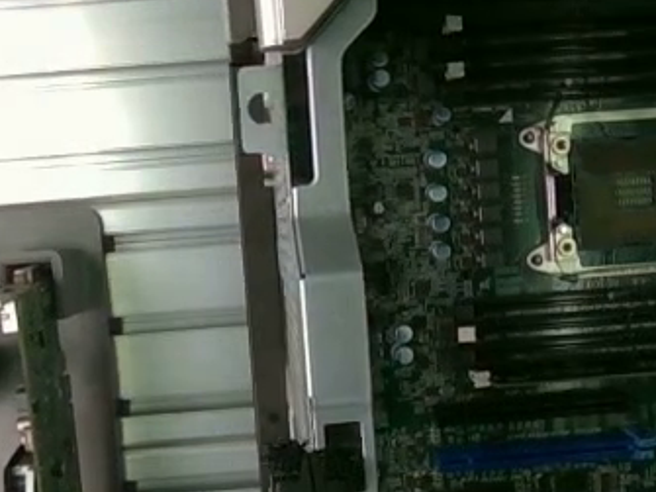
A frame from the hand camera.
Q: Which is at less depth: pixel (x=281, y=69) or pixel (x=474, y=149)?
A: Pixel (x=281, y=69).
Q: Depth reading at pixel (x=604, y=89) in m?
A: Roughly 0.360 m.
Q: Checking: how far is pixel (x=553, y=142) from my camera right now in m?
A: Roughly 0.356 m.
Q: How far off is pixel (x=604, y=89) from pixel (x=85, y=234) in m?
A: Roughly 0.249 m.
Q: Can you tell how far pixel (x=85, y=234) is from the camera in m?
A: Roughly 0.357 m.
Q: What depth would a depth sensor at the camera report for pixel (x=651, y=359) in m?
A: Roughly 0.366 m.
